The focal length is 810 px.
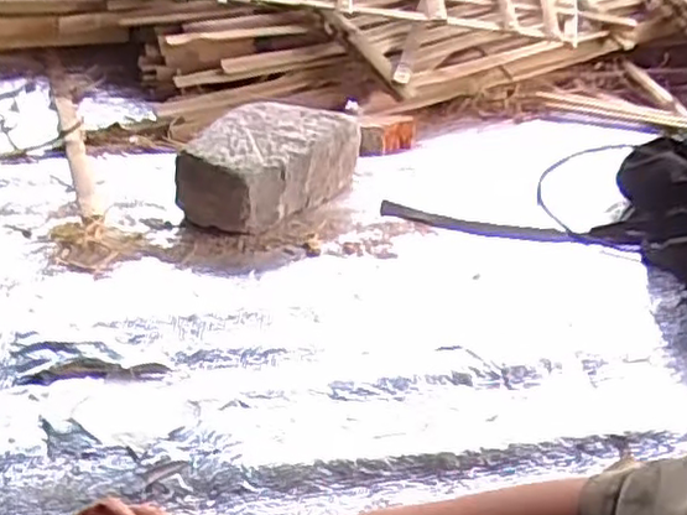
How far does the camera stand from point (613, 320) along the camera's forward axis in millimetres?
876

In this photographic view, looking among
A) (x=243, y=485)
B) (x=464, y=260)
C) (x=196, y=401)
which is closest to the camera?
(x=243, y=485)

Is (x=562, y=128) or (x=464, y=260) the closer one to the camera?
(x=464, y=260)

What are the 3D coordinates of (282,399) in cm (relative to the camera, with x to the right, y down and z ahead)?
(-5.6, 13.1, 74.4)

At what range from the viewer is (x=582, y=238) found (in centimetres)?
101.5

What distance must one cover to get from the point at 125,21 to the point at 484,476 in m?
1.05

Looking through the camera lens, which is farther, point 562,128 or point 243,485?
point 562,128

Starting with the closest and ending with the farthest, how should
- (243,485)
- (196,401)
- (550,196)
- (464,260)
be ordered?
(243,485)
(196,401)
(464,260)
(550,196)

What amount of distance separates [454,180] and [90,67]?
2.208 feet

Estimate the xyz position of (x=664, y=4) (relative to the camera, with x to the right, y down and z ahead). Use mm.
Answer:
(579, -459, 1529)

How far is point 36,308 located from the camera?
830 millimetres

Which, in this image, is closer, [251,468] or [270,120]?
[251,468]

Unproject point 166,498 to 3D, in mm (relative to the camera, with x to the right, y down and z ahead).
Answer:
(-145, 198, 650)

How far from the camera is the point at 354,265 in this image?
36.52 inches

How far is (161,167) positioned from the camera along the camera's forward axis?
1.09 metres

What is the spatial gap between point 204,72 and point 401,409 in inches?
29.44

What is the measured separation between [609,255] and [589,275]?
0.04m

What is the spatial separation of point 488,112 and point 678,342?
1.981 feet

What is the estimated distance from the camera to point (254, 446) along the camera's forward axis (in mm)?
701

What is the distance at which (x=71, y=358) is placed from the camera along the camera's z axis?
0.77 m

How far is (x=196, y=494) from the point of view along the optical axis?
65.5 centimetres

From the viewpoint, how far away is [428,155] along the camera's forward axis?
1.21 metres

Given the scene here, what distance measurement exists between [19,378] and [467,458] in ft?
1.39
